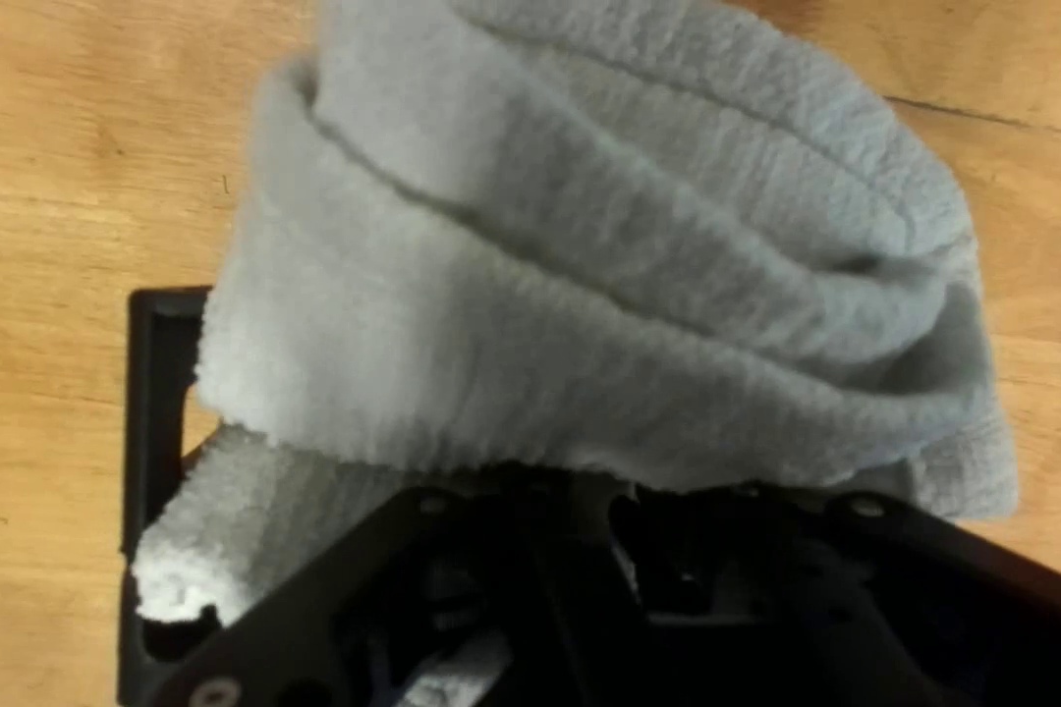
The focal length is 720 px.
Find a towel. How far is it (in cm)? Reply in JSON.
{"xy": [600, 258], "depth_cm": 12.6}
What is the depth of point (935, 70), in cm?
25.0
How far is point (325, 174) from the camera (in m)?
0.12
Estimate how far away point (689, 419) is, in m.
0.13
